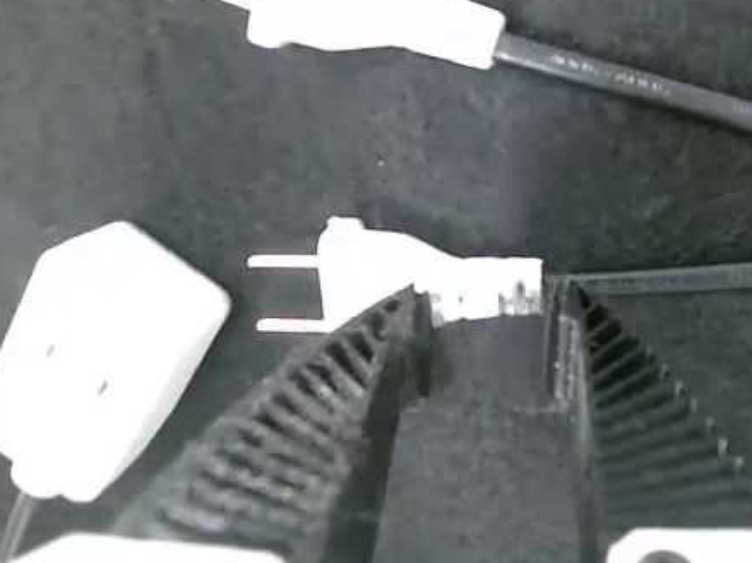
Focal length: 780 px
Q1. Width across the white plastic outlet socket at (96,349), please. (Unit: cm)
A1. Best guess: 3.3 centimeters.

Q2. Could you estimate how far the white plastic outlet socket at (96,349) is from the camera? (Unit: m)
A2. About 0.144 meters.

